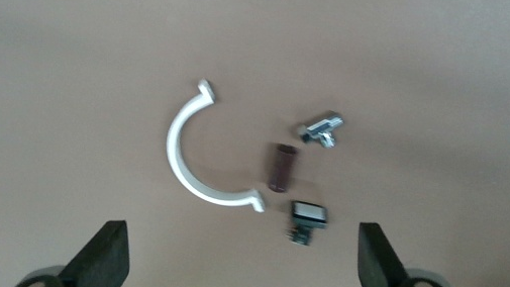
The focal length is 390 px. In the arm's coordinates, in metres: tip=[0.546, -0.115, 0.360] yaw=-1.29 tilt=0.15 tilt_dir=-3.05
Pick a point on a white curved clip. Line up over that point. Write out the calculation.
White curved clip: at (175, 147)
Where the gripper would land: (267, 77)
Offset right in the picture ≈ -0.127 m
Offset up in the picture ≈ -0.091 m
Picture right, in the arm's axes = (cos(yaw), sin(yaw)) = (cos(-1.29), sin(-1.29)) = (0.277, -0.961)
Picture up, in the arm's axes = (-sin(yaw), cos(yaw)) = (0.961, 0.277)
Move = offset right × picture right + offset up × picture up = -0.127 × (0.277, -0.961) + (-0.091) × (0.961, 0.277) = (-0.123, 0.097) m
Goal = tip + move = (0.546, -0.115) + (-0.123, 0.097) = (0.423, -0.018) m
Length of the move = √((-0.123)² + 0.097²) = 0.157 m
Lined up before moving (within 0.02 m)? 0.157 ≥ 0.02, so no
